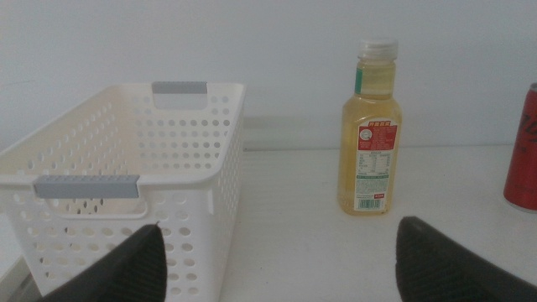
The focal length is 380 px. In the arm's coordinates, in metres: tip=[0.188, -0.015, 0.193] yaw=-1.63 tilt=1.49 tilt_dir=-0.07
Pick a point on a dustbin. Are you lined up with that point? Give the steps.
Dustbin: at (185, 133)
Where the gripper would land if lowered straight down: below the image
Offset right in the image ≈ -0.111 m
Offset up in the image ≈ 0.387 m
Image right, in the arm's axes = (cos(yaw), sin(yaw)) = (cos(-1.63), sin(-1.63)) = (-0.059, -0.998)
Image up, in the arm's axes = (-sin(yaw), cos(yaw)) = (0.998, -0.059)
Move = offset right × image right + offset up × image up = -0.111 × (-0.059, -0.998) + 0.387 × (0.998, -0.059) = (0.393, 0.088) m
Target = tip + move = (0.188, -0.015) + (0.393, 0.088) = (0.581, 0.073) m
Length of the move = √(0.393² + 0.088²) = 0.403 m
Lined up (within 0.02 m)? 0.403 ≥ 0.02, so no
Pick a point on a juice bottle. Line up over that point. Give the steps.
Juice bottle: at (368, 133)
Where the gripper would land if lowered straight down: below the image
Offset right in the image ≈ 0.108 m
Offset up in the image ≈ 0.282 m
Image right, in the arm's axes = (cos(yaw), sin(yaw)) = (cos(-1.63), sin(-1.63)) = (-0.059, -0.998)
Image up, in the arm's axes = (-sin(yaw), cos(yaw)) = (0.998, -0.059)
Move = offset right × image right + offset up × image up = 0.108 × (-0.059, -0.998) + 0.282 × (0.998, -0.059) = (0.275, -0.124) m
Target = tip + move = (0.188, -0.015) + (0.275, -0.124) = (0.463, -0.139) m
Length of the move = √(0.275² + (-0.124)²) = 0.302 m
Lined up before moving (within 0.02 m)? 0.302 ≥ 0.02, so no
